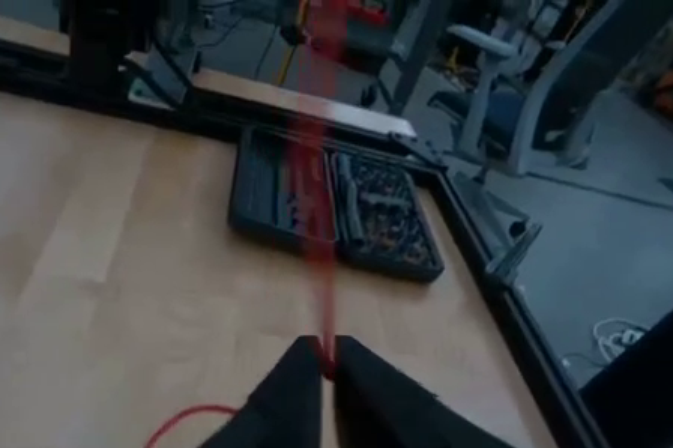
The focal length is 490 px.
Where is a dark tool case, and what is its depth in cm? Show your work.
Position in the image: (376, 232)
Endpoints: (234, 177), (426, 225)
Span in the image = sqrt((426 - 234)**2 + (225 - 177)**2) = 198 px
Actual span ~ 17.8 cm
Depth = focal length * actual span / span in the image = 490 * 17.8 / 198 = 44.1 cm
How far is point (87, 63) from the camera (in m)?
0.445
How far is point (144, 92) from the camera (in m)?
0.474
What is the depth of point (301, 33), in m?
1.077
